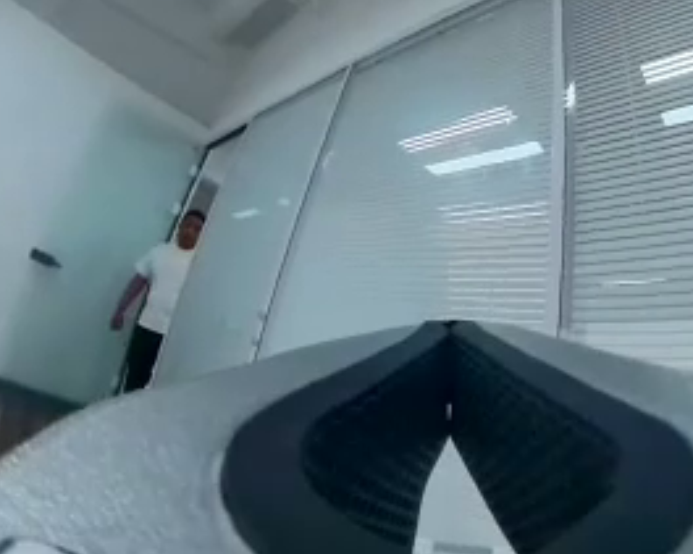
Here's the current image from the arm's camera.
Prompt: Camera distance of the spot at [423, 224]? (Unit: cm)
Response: about 109.7 centimeters

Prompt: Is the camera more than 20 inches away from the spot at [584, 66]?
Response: yep

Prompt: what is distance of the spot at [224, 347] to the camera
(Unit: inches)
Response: about 72.2 inches

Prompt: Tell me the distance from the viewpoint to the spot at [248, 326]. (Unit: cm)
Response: about 171.2 centimeters

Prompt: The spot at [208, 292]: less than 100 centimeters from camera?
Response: nope

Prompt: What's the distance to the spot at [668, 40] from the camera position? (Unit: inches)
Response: about 23.5 inches

